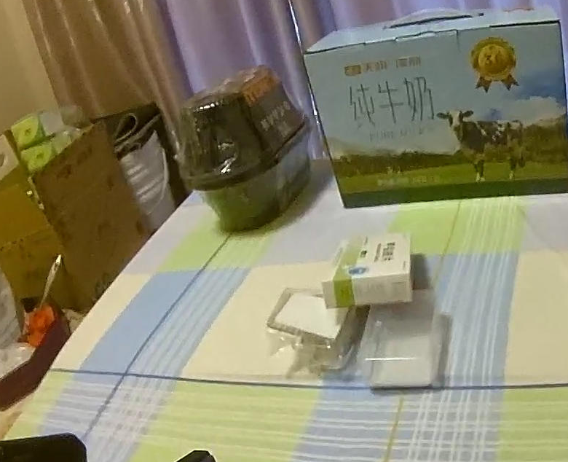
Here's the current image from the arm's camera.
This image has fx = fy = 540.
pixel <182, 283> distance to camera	0.637 m
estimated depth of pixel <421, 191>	0.618 m
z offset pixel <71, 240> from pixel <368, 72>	0.713 m
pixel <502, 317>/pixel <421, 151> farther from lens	pixel <421, 151>
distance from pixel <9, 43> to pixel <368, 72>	1.826 m
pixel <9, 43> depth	1.842 m
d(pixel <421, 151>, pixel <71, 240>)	0.968 m
